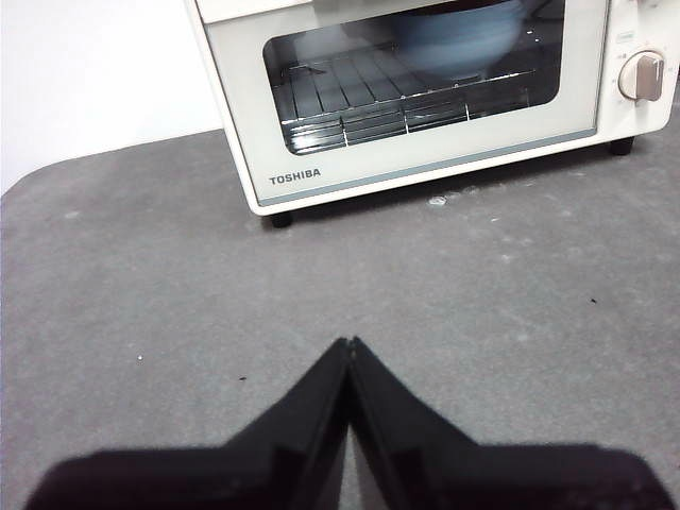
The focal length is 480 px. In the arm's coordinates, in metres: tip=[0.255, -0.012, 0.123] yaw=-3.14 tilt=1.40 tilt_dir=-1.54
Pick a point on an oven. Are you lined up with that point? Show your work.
Oven: pixel (426, 96)
Going straight down, the gripper lands: below the image
Gap right in the image ≈ 0.061 m
Gap up in the image ≈ 0.288 m
Image right, in the arm's axes = (cos(yaw), sin(yaw)) = (cos(-3.14), sin(-3.14)) = (-1.000, -0.002)
Image up, in the arm's axes = (-sin(yaw), cos(yaw)) = (0.002, -1.000)
Move = gap right × image right + gap up × image up = 0.061 × (-1.000, -0.002) + 0.288 × (0.002, -1.000) = (-0.060, -0.288) m
Target = tip + move = (0.255, -0.012) + (-0.060, -0.288) = (0.195, -0.300) m
Length of the move = √((-0.060)² + (-0.288)²) = 0.294 m
Lined up (within 0.02 m)? 0.294 ≥ 0.02, so no
